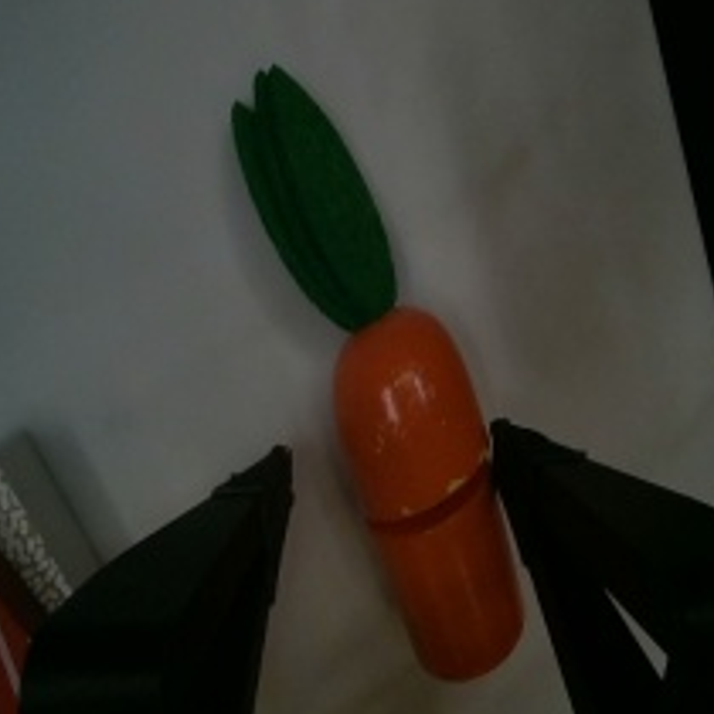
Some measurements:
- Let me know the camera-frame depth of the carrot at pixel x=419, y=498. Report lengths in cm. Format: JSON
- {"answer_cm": 12.1}
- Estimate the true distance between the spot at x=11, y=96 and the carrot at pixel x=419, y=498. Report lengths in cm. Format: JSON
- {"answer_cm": 12.0}
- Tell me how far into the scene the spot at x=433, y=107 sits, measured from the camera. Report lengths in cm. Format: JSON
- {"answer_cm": 14.6}
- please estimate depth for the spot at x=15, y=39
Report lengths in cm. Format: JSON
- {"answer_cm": 13.0}
